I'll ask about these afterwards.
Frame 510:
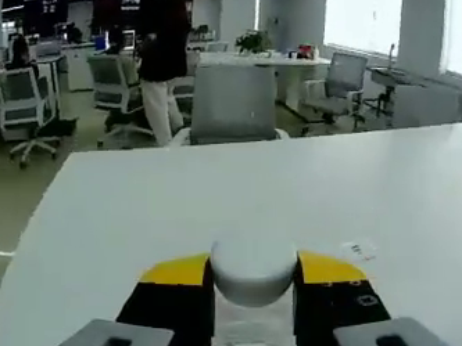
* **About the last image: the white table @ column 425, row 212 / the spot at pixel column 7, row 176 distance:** 9.8 ft
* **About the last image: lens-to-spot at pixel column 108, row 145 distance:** 9.2 ft
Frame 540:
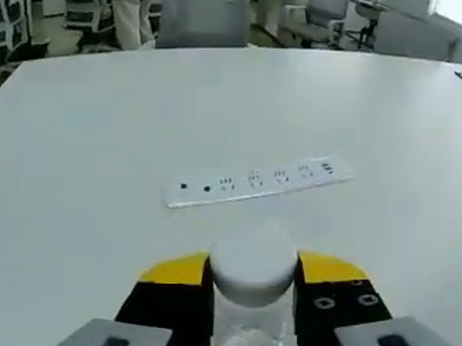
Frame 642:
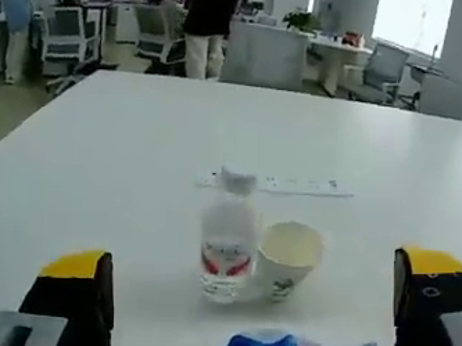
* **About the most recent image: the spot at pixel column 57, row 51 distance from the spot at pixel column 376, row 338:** 10.1 ft
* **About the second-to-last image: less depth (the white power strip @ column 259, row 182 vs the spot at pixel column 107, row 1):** the white power strip @ column 259, row 182
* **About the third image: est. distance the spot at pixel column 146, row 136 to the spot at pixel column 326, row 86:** 11.7 ft
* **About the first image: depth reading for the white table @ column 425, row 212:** 2.0 ft
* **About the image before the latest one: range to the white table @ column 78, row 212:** 1.2 ft
